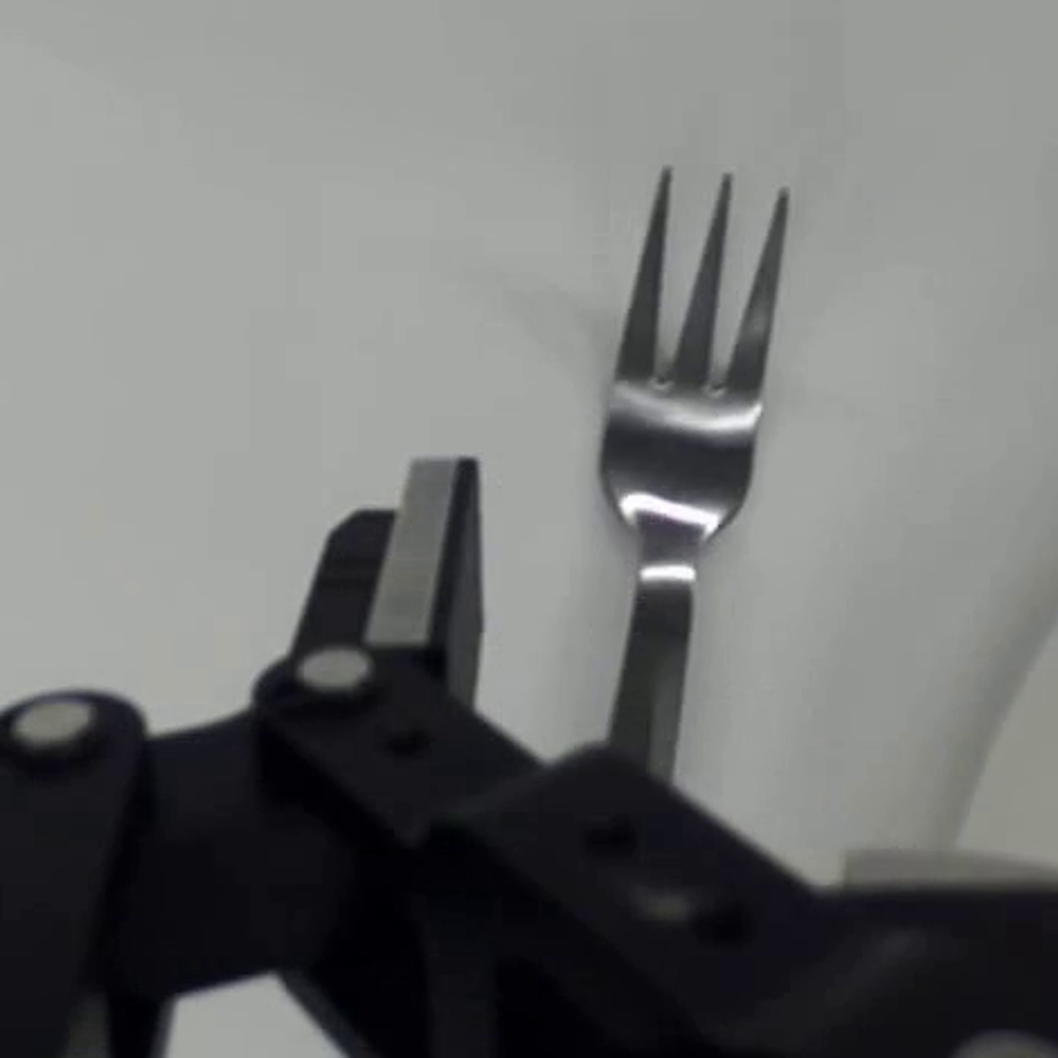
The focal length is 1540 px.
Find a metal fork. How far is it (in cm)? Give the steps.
Pixel: (685, 413)
Edges: (603, 458), (749, 484)
Size in pixels = sqrt((749 - 603)^2 + (484 - 458)^2) = 148 px
Physical size ≈ 2.4 cm
Distance = focal length * physical size / size in pixels = 1540 * 2.4 / 148 = 25.0 cm
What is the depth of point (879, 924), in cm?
8.1
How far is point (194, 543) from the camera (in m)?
0.254
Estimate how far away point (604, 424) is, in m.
0.255
